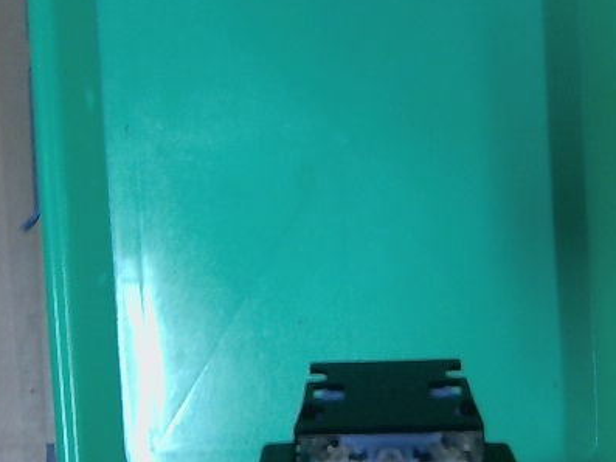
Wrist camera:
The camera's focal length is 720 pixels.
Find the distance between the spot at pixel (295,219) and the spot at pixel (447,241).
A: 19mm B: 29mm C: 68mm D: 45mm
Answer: C
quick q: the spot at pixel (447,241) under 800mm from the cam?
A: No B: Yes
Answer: B
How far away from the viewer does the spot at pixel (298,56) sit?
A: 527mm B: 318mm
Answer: B
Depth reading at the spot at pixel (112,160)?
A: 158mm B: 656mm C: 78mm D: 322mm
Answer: D
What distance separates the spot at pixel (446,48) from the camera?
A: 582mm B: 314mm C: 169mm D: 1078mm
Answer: B
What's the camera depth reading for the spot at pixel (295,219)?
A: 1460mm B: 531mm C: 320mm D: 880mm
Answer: C
